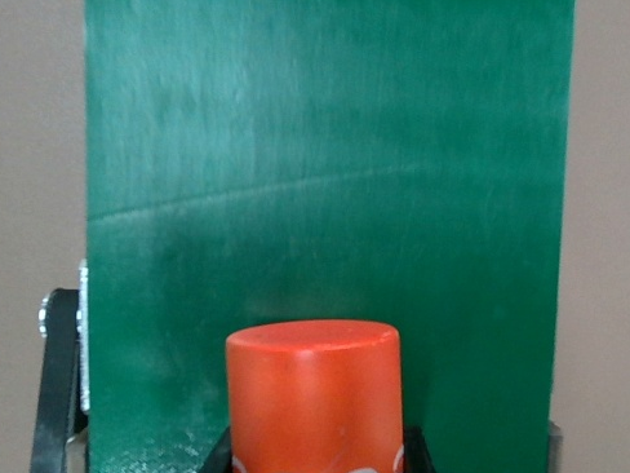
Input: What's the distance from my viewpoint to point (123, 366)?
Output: Approximately 157mm.
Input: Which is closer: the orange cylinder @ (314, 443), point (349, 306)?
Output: Looks like the orange cylinder @ (314, 443).
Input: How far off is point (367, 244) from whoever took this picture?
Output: 154mm or so.
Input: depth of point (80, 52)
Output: Roughly 225mm.
